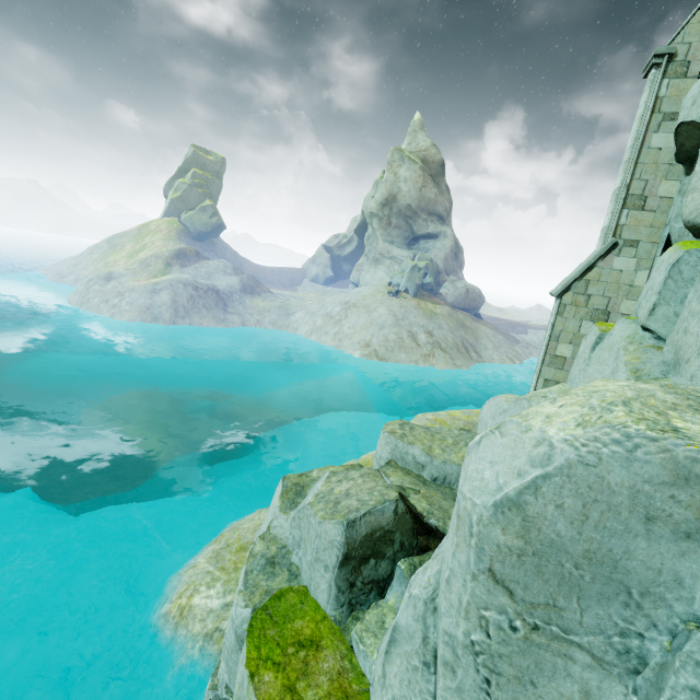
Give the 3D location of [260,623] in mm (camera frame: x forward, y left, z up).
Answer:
(5617, 1431, -4397)

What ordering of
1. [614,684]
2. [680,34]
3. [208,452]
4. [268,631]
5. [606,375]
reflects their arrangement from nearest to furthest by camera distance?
[614,684] < [268,631] < [606,375] < [680,34] < [208,452]

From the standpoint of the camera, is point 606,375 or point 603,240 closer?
point 606,375

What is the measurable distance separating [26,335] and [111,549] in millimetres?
39106

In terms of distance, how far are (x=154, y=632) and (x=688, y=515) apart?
10859 mm

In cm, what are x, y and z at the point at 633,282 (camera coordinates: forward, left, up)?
(1025, -831, 197)

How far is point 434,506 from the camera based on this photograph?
7.57m

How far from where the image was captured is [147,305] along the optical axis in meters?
38.1

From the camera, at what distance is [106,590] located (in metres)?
9.39

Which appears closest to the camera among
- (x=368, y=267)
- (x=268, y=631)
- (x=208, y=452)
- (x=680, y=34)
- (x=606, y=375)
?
(x=268, y=631)

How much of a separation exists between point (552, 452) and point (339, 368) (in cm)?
3287

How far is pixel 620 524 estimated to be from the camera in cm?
272

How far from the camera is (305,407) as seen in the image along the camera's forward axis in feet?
103

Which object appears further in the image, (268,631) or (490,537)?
(268,631)

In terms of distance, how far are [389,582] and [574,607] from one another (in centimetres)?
408

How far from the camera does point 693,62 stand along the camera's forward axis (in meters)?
9.05

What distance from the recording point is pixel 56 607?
878cm

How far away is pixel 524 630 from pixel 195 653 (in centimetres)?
845

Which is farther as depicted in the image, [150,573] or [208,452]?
[208,452]

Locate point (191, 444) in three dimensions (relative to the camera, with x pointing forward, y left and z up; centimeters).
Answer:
(2580, 1165, -697)

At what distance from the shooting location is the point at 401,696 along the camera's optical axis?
429 centimetres

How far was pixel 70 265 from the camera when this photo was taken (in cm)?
5916

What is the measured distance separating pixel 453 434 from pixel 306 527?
5700 millimetres
